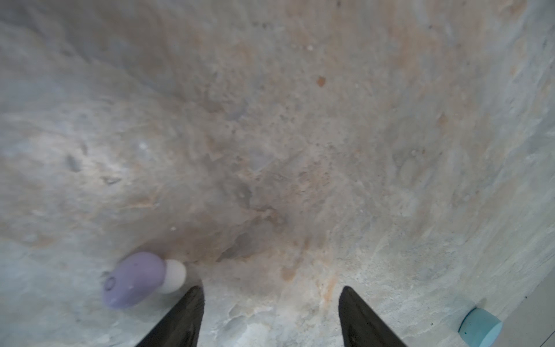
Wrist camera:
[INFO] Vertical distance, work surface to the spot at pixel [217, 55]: 0.0 centimeters.
